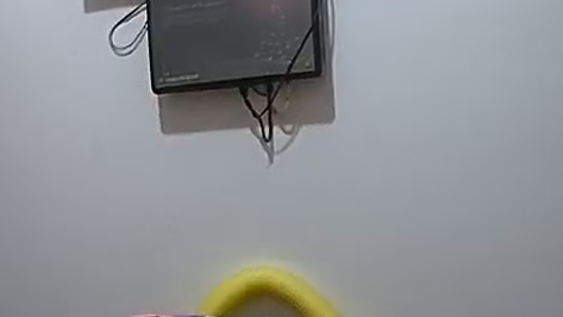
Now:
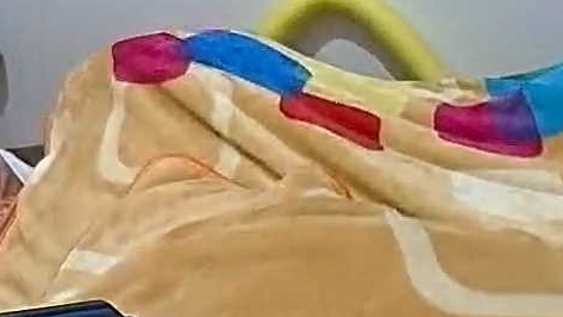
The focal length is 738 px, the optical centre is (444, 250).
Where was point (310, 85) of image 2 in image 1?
out of view
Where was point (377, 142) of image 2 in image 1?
out of view
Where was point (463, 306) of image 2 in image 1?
out of view
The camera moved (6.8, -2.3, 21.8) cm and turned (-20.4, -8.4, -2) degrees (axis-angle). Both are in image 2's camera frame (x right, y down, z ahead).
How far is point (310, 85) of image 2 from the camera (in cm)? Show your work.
Same point in image 1: out of view, so can't triangulate
Estimated depth ≈ 80.2 cm
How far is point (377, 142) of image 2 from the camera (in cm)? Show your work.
Same point in image 1: out of view, so can't triangulate
Estimated depth ≈ 73.5 cm
